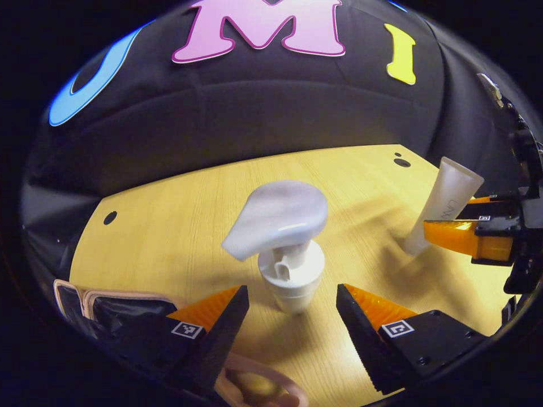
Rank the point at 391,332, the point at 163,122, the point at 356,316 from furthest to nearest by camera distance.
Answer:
the point at 163,122 > the point at 356,316 > the point at 391,332

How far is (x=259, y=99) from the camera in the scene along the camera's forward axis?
1.086ft

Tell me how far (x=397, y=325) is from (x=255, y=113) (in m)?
0.432

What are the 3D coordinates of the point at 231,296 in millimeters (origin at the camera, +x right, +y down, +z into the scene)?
(-33, 79, 120)

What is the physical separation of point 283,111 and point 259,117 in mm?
56

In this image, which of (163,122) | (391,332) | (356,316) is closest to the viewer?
(391,332)

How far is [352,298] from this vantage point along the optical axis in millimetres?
109

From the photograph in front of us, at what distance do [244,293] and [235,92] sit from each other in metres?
0.386

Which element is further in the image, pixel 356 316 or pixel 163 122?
pixel 163 122

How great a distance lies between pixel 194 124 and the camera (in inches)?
13.57

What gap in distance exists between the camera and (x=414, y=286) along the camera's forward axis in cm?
19.2

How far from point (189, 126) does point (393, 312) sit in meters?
0.462

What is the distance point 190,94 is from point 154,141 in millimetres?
150

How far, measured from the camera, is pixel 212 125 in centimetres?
35.6

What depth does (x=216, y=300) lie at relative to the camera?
4.40 inches

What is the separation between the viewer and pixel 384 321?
0.224 feet

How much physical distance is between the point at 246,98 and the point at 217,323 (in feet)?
1.335

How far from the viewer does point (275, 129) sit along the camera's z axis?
1.300 ft

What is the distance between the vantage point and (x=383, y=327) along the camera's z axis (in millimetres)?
60

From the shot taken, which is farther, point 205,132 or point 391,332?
point 205,132

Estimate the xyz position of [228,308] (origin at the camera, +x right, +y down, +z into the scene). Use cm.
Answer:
(-3.1, 7.8, 10.0)

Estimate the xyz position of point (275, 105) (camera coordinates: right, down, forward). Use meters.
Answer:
(0.002, -0.242, 0.348)

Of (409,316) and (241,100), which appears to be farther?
(241,100)
